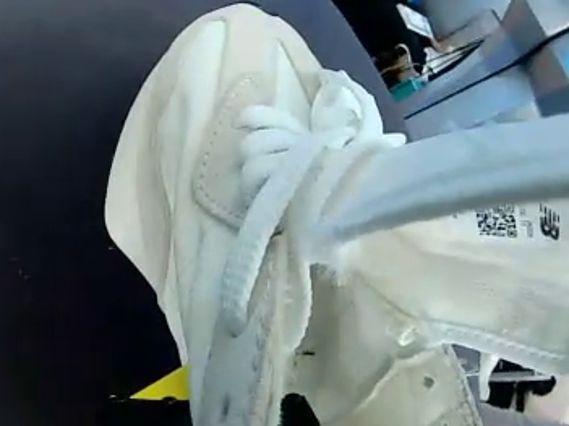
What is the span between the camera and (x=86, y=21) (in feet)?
0.667

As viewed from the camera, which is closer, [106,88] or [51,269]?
[51,269]

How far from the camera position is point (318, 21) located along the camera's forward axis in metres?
0.407

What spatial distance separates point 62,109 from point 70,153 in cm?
3.3

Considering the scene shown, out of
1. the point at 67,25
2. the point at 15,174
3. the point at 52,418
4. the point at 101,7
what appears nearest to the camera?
the point at 52,418

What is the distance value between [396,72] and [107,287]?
1.818 m

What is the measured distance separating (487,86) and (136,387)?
800 millimetres

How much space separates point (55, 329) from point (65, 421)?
0.055 m

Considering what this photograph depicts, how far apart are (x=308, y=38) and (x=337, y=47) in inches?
2.16

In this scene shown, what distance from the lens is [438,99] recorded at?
733 mm

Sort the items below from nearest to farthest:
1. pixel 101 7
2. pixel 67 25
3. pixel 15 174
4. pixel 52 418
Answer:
pixel 52 418, pixel 15 174, pixel 67 25, pixel 101 7

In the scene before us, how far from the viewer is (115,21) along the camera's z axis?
22.0cm

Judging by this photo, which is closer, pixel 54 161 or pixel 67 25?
pixel 54 161

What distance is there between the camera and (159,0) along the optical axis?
0.253 metres

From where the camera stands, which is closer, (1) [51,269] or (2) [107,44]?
(1) [51,269]

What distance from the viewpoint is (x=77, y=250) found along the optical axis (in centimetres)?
16.6

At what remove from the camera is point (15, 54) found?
0.162 meters

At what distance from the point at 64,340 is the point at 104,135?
130mm

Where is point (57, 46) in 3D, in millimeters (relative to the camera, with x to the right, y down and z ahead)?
(-153, -125, 184)

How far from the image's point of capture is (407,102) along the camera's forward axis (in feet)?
2.688

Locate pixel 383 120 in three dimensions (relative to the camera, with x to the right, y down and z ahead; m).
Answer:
(0.132, -0.119, 0.424)

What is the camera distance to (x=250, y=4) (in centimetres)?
32.9

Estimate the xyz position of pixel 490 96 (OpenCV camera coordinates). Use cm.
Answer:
(45.4, -24.7, 61.0)
